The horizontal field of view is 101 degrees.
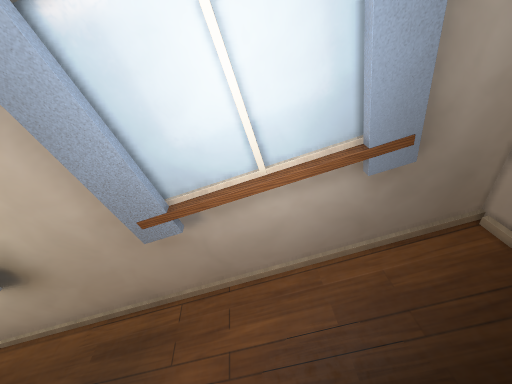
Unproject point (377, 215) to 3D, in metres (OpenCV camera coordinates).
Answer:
(0.801, 0.155, 1.378)

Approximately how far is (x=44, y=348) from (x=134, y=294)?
955 mm

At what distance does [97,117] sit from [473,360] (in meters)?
1.922

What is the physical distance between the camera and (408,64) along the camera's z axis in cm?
70.8

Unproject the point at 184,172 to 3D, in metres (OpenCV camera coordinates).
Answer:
(-0.324, -0.088, 0.948)

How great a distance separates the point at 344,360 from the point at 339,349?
0.051 meters

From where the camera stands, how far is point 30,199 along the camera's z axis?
41.07 inches

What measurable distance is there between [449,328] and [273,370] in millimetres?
963

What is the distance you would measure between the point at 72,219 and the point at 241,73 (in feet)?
3.876

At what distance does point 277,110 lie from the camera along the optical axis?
32.49 inches

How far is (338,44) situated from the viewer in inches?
28.12

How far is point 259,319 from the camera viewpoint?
1.406 metres

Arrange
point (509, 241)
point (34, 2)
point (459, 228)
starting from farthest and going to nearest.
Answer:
point (459, 228) → point (509, 241) → point (34, 2)

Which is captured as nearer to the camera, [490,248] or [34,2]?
[34,2]

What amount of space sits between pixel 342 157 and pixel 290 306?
1062mm

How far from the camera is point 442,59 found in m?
0.853

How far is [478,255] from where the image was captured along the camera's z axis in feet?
4.275

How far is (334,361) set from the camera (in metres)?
1.131

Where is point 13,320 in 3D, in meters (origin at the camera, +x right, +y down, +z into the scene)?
(-1.953, 1.035, 1.683)

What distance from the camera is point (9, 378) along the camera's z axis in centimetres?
163.0

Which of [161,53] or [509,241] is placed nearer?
[161,53]

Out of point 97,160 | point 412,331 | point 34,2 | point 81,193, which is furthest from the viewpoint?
point 412,331

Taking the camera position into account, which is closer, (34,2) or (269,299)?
(34,2)
